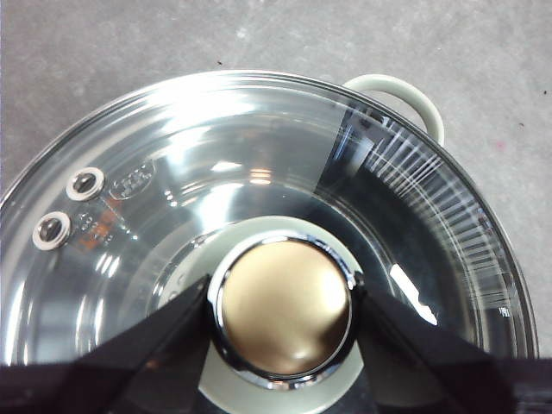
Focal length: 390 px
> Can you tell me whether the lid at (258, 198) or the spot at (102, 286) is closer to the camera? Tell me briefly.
The spot at (102, 286) is nearer.
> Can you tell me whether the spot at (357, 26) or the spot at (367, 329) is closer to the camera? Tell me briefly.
The spot at (367, 329) is nearer.
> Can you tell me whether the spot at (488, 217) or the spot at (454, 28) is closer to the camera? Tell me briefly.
The spot at (488, 217) is nearer.
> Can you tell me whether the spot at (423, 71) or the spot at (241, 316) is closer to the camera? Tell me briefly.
The spot at (241, 316) is nearer.
